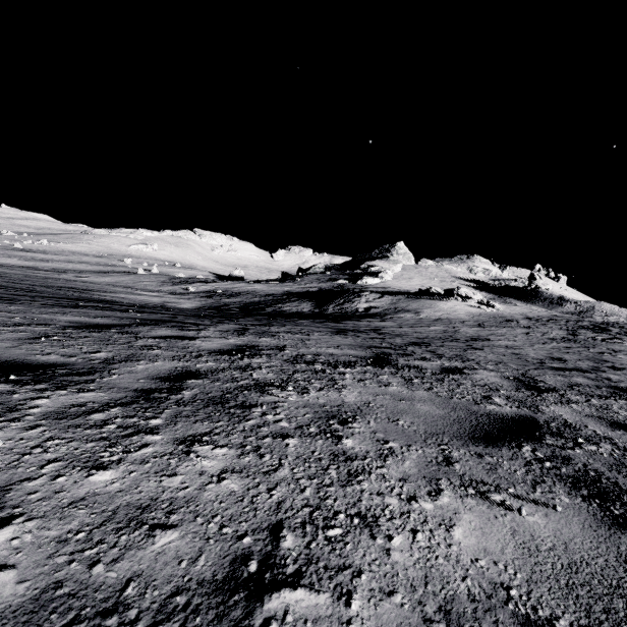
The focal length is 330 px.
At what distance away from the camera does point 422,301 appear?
28.8 meters

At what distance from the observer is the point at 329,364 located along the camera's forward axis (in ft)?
13.8

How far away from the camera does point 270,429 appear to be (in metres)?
1.98

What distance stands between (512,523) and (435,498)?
31 cm

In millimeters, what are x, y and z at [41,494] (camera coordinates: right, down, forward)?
(-986, 656, 1186)

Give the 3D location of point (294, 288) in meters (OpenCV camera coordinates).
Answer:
(-2.69, -3.56, 47.03)

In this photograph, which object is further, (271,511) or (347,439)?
(347,439)

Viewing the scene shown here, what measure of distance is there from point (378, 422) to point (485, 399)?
1776 mm

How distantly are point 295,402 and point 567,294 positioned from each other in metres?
98.3

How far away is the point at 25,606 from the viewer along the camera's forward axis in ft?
2.64

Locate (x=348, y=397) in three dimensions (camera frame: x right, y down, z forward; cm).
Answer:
(31, 74, 286)

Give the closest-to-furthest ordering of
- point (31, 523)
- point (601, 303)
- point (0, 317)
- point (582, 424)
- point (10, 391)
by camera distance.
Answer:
point (31, 523), point (10, 391), point (582, 424), point (0, 317), point (601, 303)

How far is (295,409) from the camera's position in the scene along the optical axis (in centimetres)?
238

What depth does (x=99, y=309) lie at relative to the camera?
279 inches

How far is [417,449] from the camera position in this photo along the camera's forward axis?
198 cm

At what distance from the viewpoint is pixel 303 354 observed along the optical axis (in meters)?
4.67

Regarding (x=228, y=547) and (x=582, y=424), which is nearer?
(x=228, y=547)

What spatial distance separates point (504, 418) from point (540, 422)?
0.34 m

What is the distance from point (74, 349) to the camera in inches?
127

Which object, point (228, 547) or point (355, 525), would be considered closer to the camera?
point (228, 547)

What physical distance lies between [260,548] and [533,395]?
4122 mm

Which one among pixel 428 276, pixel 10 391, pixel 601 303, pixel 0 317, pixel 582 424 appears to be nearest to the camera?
pixel 10 391

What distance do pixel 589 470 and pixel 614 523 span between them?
2.02 feet
